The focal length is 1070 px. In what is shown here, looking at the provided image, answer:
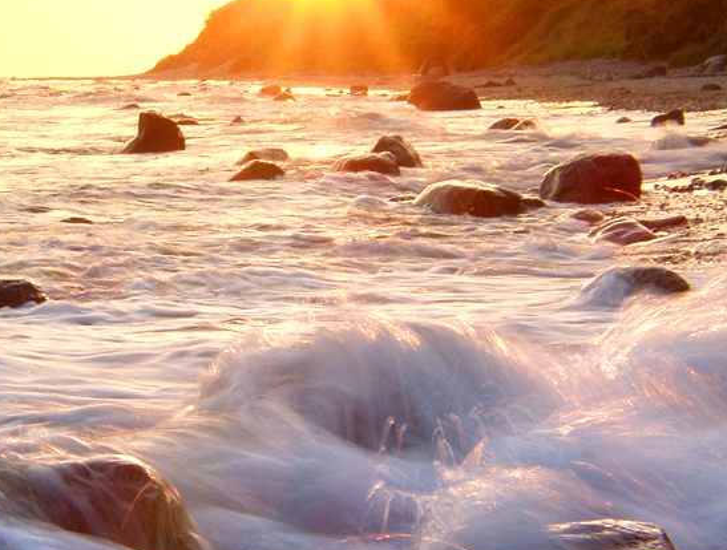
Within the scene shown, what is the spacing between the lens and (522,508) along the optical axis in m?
3.22

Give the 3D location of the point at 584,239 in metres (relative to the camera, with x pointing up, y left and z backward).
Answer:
(0.27, -1.71, -8.46)

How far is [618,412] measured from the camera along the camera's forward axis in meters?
4.12

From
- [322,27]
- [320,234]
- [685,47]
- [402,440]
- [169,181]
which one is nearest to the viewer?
[402,440]

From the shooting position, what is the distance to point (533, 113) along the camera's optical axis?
24110 mm

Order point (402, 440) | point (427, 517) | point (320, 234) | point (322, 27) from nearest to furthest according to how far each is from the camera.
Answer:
point (427, 517) < point (402, 440) < point (320, 234) < point (322, 27)

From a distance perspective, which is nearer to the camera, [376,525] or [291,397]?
[376,525]

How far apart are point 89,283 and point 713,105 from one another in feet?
55.7

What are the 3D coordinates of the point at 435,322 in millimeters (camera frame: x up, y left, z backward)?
(-216, -325, -4886)

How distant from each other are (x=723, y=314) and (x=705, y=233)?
3.05 m

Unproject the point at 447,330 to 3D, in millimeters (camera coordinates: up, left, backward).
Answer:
(-245, -369, -4758)

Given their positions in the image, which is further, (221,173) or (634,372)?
(221,173)

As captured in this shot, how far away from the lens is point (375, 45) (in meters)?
62.4

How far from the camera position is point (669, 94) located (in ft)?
85.3

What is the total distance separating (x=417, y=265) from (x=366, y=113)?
60.1 ft

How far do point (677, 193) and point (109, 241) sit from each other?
5.42 m

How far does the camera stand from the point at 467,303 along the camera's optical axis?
628 cm

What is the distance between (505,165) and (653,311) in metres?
9.05

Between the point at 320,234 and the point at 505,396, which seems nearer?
the point at 505,396

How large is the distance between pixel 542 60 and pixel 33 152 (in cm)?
3283

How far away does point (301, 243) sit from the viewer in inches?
336

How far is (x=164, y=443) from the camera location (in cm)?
393

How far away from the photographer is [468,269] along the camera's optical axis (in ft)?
24.5
